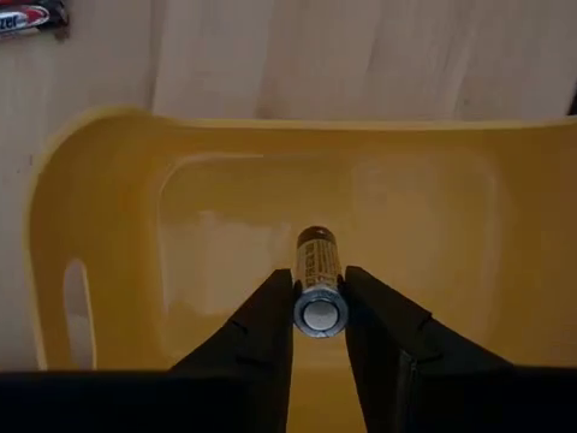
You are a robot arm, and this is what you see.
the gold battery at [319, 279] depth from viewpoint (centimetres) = 9.7
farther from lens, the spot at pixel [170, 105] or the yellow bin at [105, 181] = spot at pixel [170, 105]
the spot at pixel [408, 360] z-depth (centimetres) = 6.1
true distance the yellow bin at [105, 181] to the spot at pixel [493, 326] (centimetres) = 19.7
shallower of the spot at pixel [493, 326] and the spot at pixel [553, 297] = spot at pixel [553, 297]
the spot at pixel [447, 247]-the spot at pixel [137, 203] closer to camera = spot at pixel [137, 203]
